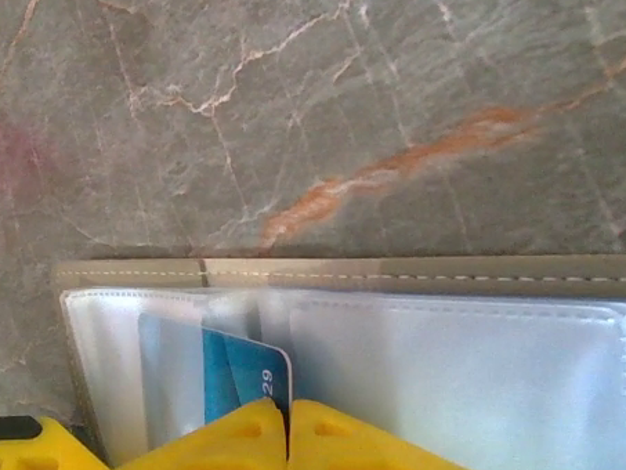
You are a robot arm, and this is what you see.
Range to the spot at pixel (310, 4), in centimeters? 9.3 cm.
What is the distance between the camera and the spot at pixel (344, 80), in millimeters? 91 mm.
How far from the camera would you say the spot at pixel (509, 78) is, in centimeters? 7.6 cm.
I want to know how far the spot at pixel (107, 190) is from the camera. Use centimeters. 13.7 cm.
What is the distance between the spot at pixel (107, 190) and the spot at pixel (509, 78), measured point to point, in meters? 0.101 m.
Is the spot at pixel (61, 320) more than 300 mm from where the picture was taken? No.
